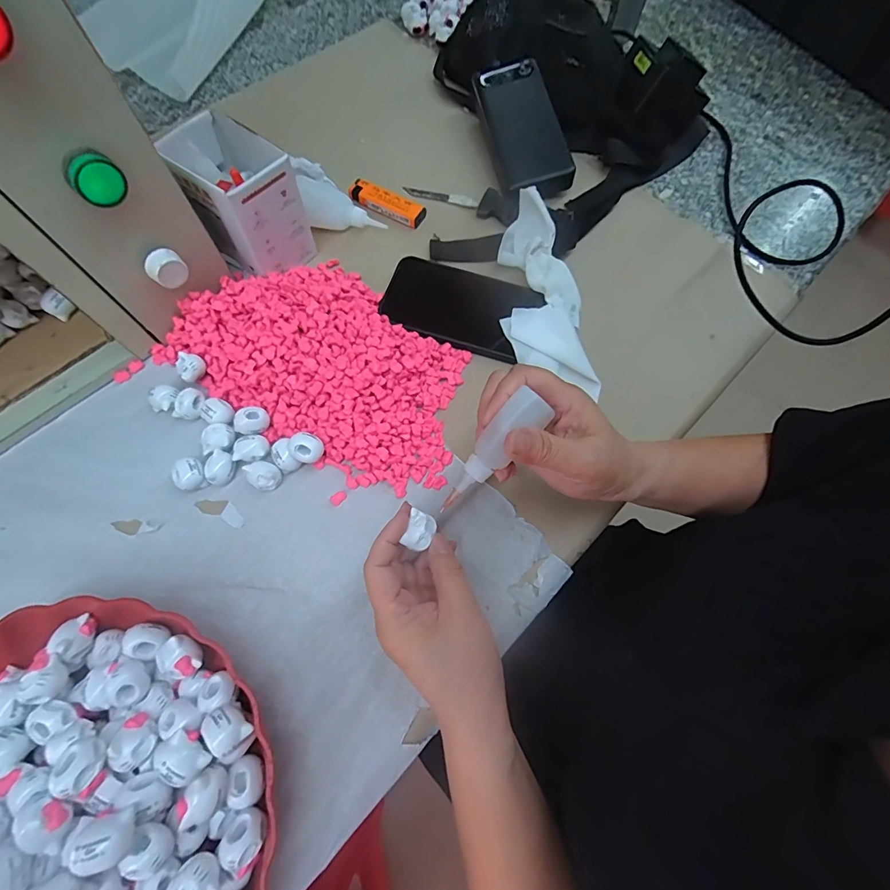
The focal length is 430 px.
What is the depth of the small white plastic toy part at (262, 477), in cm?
33.0
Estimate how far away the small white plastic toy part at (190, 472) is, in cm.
32.9
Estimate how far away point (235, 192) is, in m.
0.34
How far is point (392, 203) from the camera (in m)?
0.43
